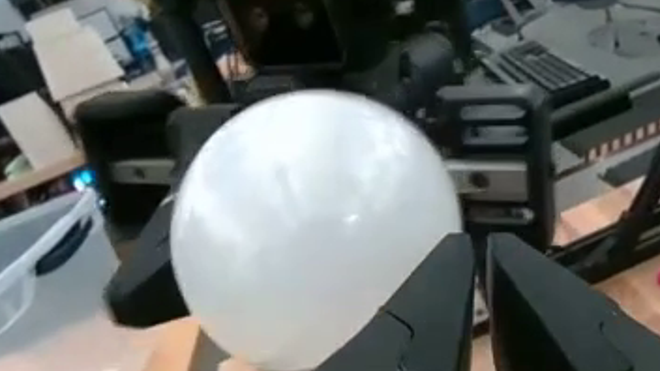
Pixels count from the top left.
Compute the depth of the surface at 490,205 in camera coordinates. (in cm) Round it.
21
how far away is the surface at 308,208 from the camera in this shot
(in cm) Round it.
14
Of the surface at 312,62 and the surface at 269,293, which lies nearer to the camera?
surface at 269,293
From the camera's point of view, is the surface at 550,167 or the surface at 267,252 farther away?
surface at 550,167
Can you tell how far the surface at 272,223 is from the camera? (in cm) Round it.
14
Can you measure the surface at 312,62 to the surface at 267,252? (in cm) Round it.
12
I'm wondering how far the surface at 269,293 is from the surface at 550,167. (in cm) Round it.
11
